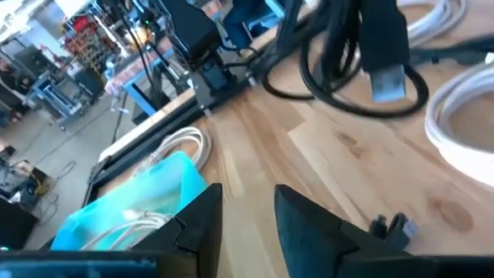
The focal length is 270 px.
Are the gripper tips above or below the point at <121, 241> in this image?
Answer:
The gripper tips appear above the point at <121, 241> in the image.
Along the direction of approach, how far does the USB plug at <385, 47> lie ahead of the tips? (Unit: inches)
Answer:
About 0.7in, forward only.
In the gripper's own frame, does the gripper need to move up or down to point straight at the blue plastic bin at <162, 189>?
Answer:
Shift down.
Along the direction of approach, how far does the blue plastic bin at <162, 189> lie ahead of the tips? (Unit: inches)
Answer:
About 11.3in, forward only.
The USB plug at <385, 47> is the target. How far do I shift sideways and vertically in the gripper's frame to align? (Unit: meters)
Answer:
Go 0.052m to the right and 0.058m up.
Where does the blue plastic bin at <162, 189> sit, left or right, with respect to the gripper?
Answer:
Left.
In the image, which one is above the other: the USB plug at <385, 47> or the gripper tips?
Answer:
In the image, the USB plug at <385, 47> is above the gripper tips.
